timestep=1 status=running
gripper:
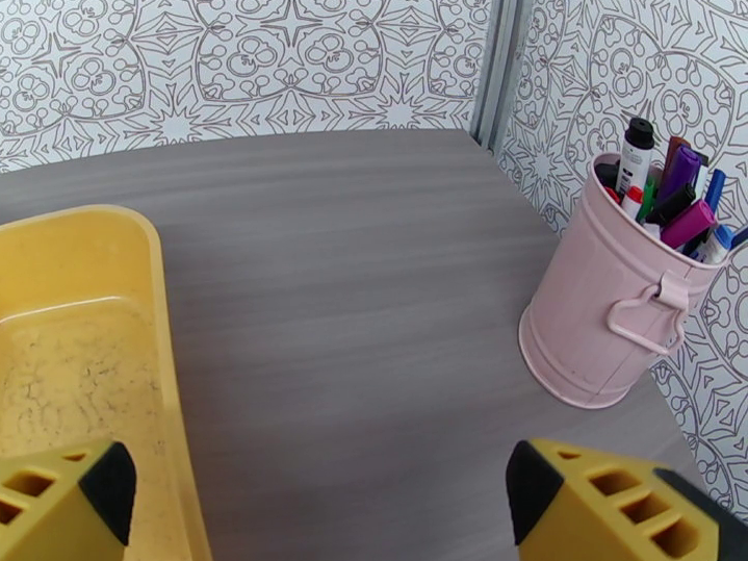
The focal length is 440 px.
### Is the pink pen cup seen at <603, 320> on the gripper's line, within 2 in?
no

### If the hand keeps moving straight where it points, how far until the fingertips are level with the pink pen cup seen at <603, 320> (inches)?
3.4

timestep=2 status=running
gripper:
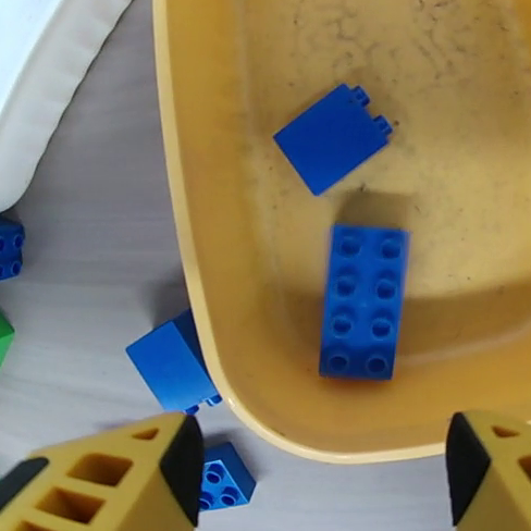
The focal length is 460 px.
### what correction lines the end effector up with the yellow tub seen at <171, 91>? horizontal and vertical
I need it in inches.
left: 2.2, up: 2.2

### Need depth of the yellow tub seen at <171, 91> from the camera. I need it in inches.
5.5

